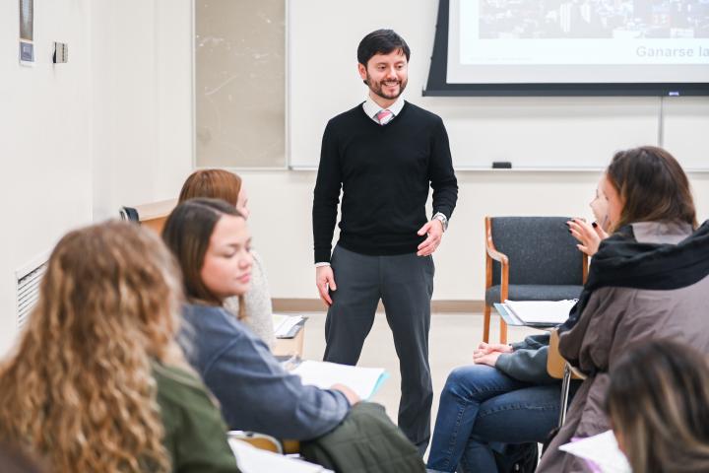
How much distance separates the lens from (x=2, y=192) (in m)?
3.23

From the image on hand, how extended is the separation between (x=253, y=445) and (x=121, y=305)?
69 centimetres

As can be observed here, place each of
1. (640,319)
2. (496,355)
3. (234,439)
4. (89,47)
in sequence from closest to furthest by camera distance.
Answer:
(234,439)
(640,319)
(496,355)
(89,47)

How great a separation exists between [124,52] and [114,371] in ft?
14.6

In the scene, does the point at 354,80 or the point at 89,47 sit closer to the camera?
the point at 89,47

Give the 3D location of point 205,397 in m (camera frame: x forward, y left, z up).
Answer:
(1.52, 0.24, -0.26)

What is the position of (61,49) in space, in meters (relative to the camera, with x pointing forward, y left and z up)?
(4.03, 1.27, 0.81)

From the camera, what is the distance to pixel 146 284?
1.48m

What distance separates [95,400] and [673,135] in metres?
5.42

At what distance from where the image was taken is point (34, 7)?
3.68m

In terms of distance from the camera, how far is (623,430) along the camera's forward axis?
4.45 feet

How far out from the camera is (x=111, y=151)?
527 centimetres

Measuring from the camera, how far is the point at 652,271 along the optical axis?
2.32 metres

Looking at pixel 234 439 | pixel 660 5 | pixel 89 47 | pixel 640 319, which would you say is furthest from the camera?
pixel 660 5

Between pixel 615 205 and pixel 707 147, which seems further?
pixel 707 147

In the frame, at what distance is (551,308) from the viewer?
321cm

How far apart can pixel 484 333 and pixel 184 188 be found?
2.83 metres

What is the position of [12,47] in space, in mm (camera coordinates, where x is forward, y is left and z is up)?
(3334, 1228, 677)

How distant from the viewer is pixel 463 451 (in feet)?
9.50

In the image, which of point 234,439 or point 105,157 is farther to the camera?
point 105,157

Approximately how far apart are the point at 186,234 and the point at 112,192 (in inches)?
138

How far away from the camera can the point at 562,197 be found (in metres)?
6.27

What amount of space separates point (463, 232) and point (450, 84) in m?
1.00
